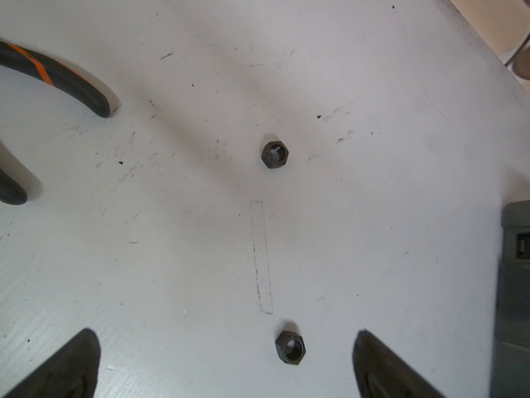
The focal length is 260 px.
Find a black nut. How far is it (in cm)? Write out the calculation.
Pixel: (290, 347)
Edge pixels: (277, 338), (303, 357)
Size in pixels = sqrt((303 - 277)**2 + (357 - 338)**2) = 32 px
Real size ~ 2.5 cm
Depth = focal length * real size / size in pixels = 260 * 2.5 / 32 = 20.3 cm
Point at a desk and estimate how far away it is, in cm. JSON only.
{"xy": [138, 249], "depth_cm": 19.7}
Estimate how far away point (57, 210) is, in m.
0.186
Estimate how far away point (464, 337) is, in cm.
26.8
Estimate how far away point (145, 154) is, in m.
0.208
